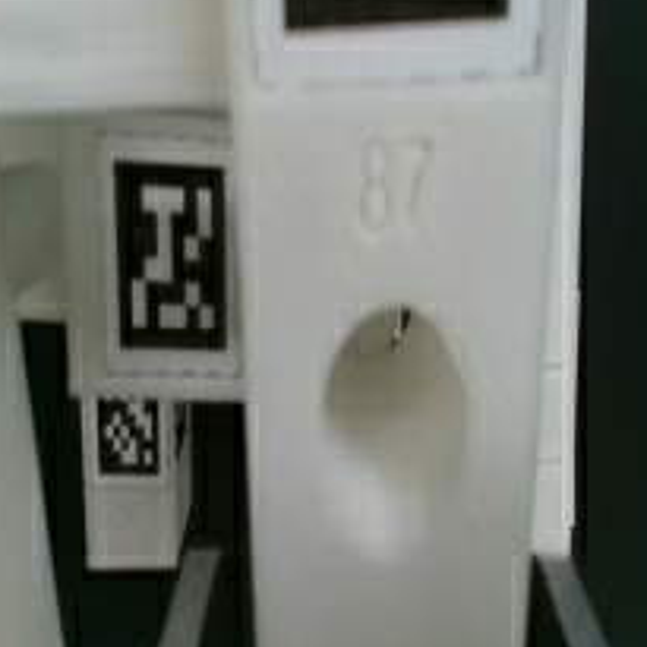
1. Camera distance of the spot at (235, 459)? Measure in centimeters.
20.4 centimeters.
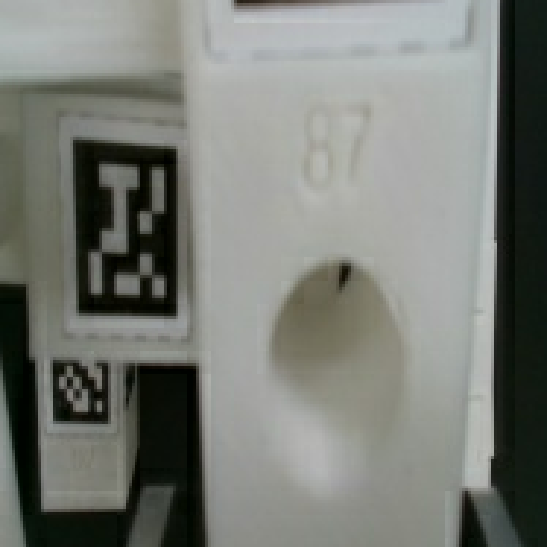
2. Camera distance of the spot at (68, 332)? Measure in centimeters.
9.4 centimeters.
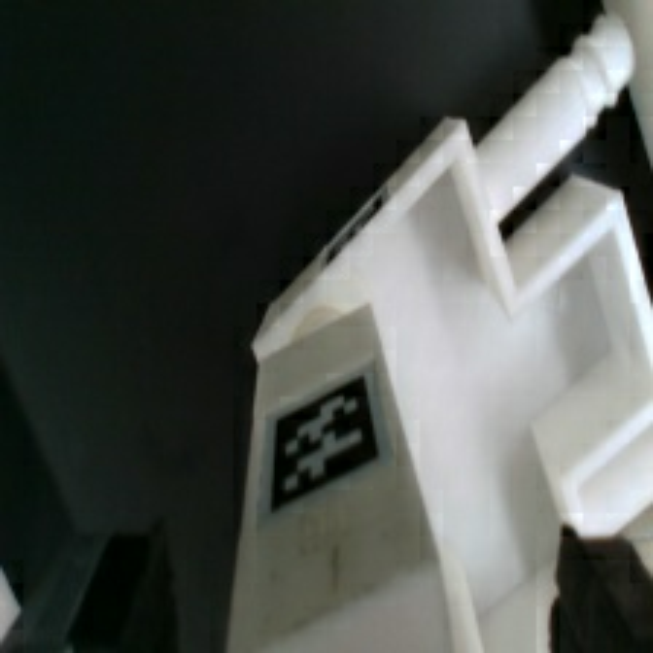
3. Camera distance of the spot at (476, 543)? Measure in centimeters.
16.8 centimeters.
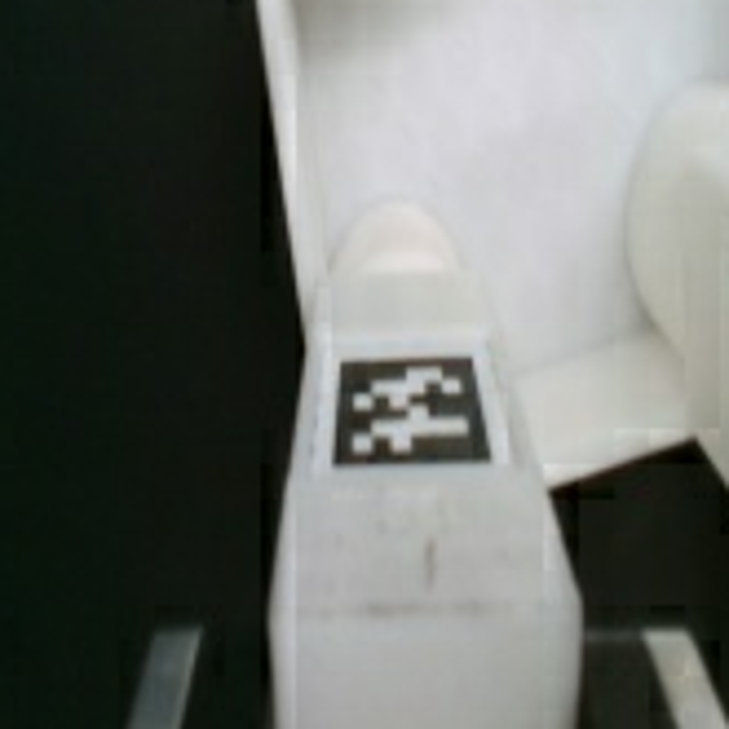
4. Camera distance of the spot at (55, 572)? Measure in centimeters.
16.9 centimeters.
